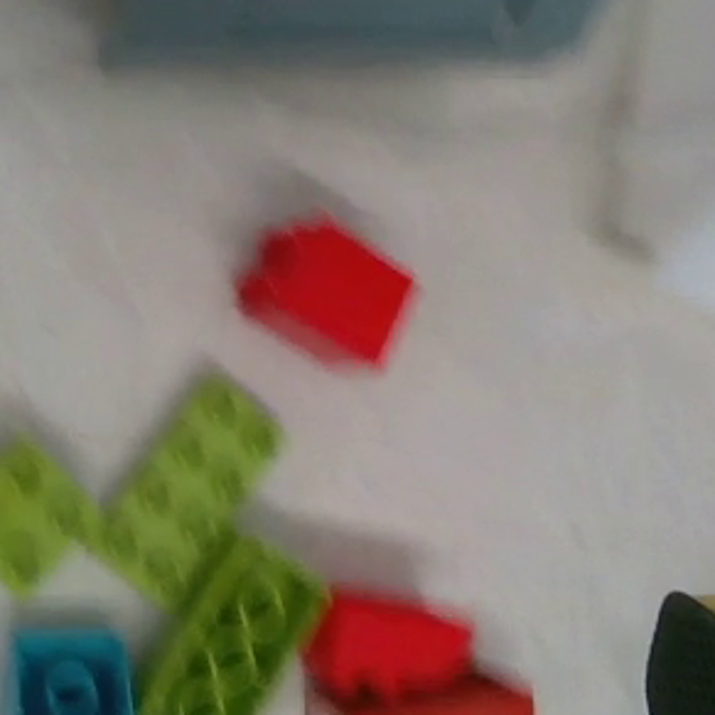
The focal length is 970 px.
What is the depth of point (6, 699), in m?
0.253
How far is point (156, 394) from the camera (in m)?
0.291
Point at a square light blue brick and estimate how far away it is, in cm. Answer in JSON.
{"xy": [67, 699], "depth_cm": 25.8}
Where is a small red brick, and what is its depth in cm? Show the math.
Position in the image: (325, 288)
Edges: (257, 250), (397, 330)
Size in pixels = √((397 - 257)² + (330 - 250)²) = 161 px
Real size ≈ 5.0 cm
Distance = focal length · real size / size in pixels = 970 · 5.0 / 161 = 30.1 cm
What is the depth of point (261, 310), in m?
0.288
